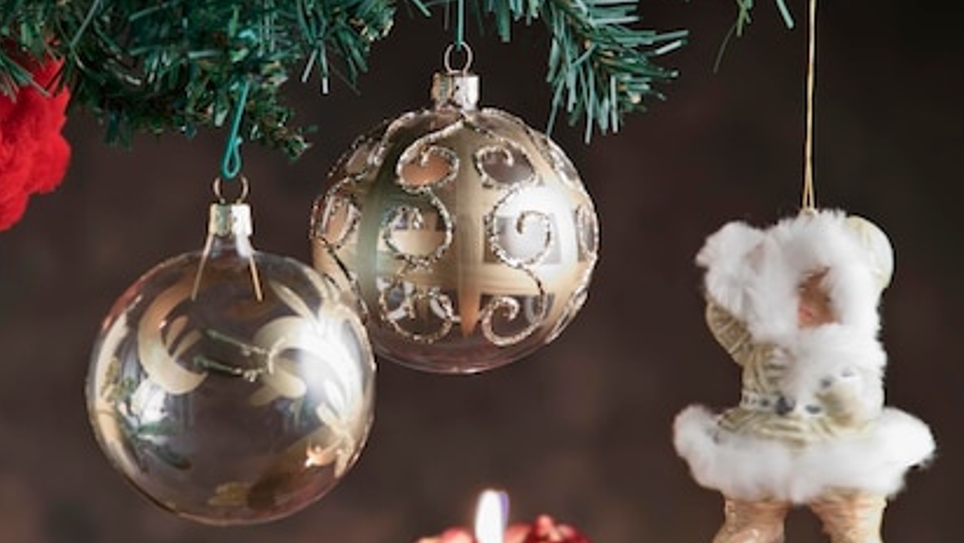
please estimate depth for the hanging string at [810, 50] 86.1 centimeters
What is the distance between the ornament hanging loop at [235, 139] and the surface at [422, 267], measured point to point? 11.1 centimeters
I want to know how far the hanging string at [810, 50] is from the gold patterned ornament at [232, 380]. 22.1 centimeters
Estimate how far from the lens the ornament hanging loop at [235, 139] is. 78.0 centimeters
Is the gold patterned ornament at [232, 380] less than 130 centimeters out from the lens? yes
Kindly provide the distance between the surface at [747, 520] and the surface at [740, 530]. 0.4 centimeters
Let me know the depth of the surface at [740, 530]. 86.2 centimeters
